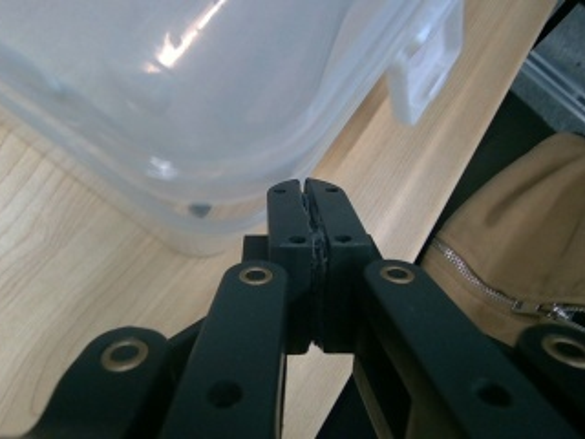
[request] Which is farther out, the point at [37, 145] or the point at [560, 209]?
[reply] The point at [560, 209].
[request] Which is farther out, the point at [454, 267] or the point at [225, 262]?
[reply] The point at [454, 267].
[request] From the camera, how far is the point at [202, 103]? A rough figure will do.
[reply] 10 in.
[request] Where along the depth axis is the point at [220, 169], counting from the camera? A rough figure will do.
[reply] 9 in.
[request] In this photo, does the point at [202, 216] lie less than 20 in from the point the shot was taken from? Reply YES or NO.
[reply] YES.
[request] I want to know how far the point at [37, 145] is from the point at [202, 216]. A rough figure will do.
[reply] 4 in.
